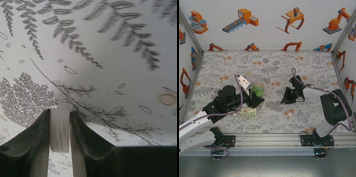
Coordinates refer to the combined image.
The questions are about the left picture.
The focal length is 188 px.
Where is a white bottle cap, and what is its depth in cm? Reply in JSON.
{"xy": [60, 130], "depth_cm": 14.8}
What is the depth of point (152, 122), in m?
0.112
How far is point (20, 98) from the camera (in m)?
0.180
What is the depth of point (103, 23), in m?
0.093
